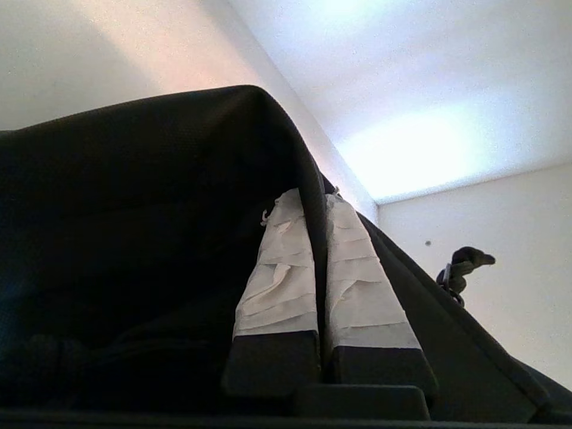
<question>which is nearer, pixel (267, 26) or pixel (350, 160)</question>
<answer>pixel (267, 26)</answer>
<question>is pixel (317, 107) more distant from the lens than pixel (209, 24)</question>
<answer>yes</answer>
<question>From this vantage point, how far off is pixel (199, 63)? (Unit: m)</question>
<answer>about 0.41 metres</answer>
<question>Quick sanity check: pixel (512, 211) more than 1.7 metres out from the camera?</question>
<answer>no</answer>
<question>i need the depth for pixel (83, 43)
(Unit: m)</question>
<answer>about 0.28 metres</answer>
<question>Distance of pixel (83, 43) relative to pixel (350, 160)? (Unit: m)</question>
<answer>about 0.56 metres</answer>
<question>In three-dimensional space, how far apart are pixel (512, 211) and pixel (209, 24)? (Unit: m)</question>
<answer>about 0.63 metres</answer>
